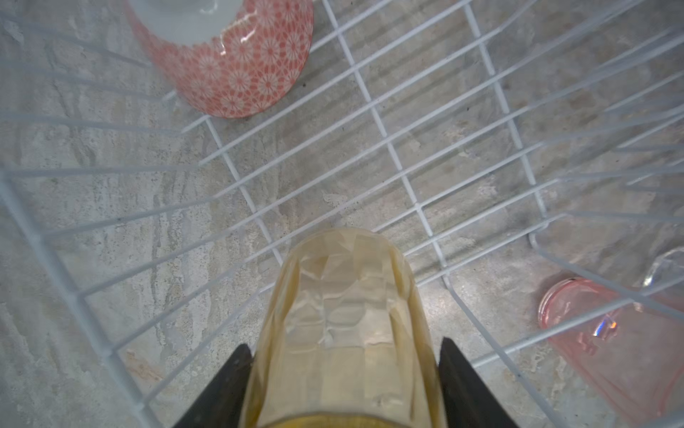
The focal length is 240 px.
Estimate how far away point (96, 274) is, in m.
0.223
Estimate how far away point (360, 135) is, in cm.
19.5
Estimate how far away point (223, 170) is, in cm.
20.5
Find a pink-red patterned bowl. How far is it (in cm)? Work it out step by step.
Position in the image: (229, 49)
Edges: (151, 58), (306, 58)
Span in the image = 306 - 151 = 155 px
True span ≈ 9.0 cm
Distance = focal length × true span / span in the image = 240 × 9.0 / 155 = 13.9 cm
